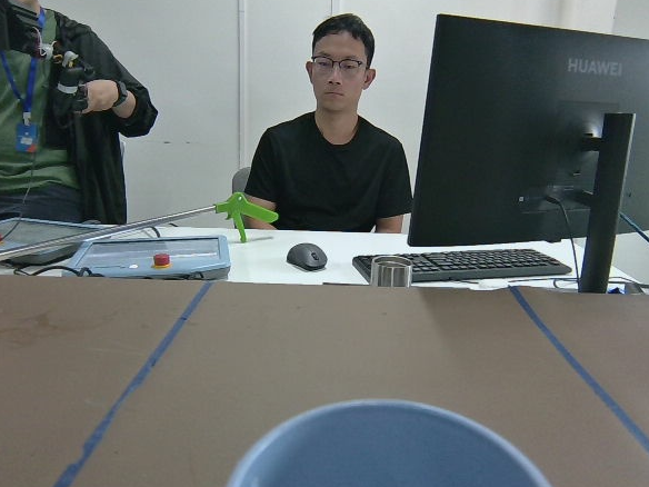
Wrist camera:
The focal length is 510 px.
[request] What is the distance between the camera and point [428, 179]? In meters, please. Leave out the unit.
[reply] 0.713
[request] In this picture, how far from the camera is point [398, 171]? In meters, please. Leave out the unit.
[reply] 1.550
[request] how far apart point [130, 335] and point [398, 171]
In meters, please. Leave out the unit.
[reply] 1.149
